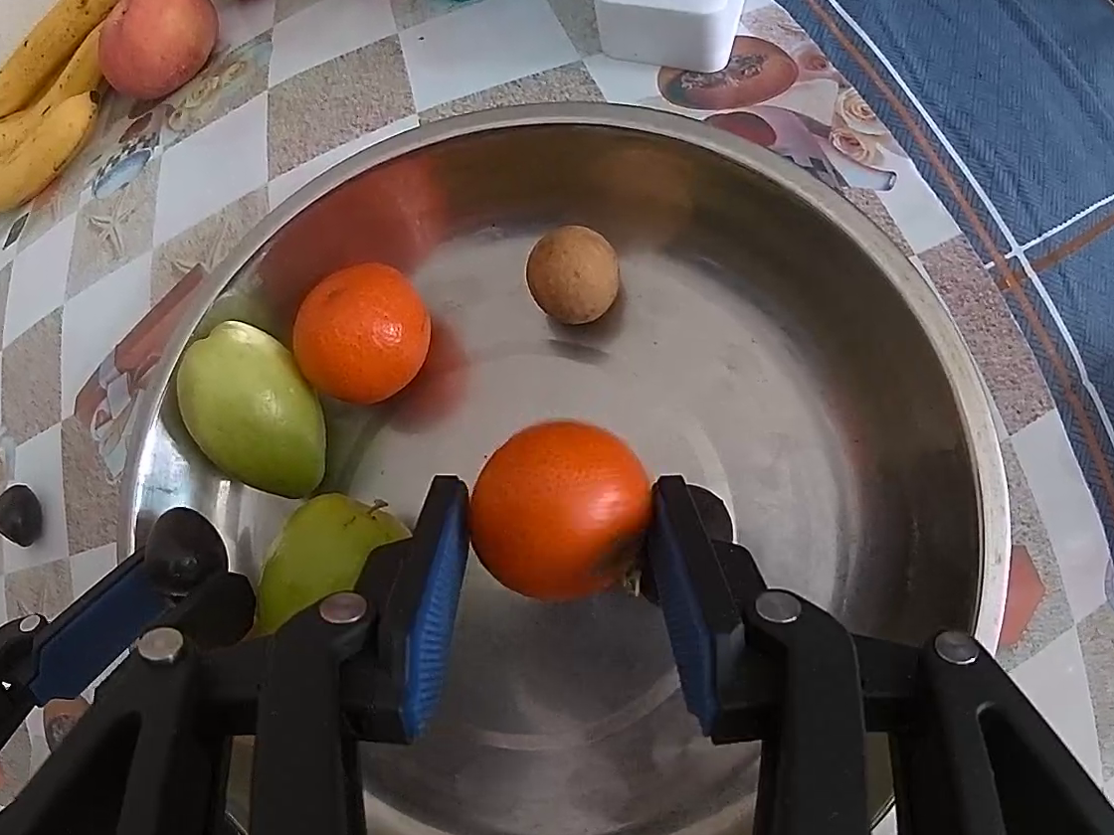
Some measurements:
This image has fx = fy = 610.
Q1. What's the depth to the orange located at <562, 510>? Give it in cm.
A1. 10.0 centimeters or so.

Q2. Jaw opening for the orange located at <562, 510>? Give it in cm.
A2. 3.3 centimeters

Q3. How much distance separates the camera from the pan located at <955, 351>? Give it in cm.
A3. Its depth is about 11.8 centimeters.

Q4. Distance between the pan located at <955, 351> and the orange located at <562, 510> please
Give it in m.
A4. About 0.096 meters, straight-line.

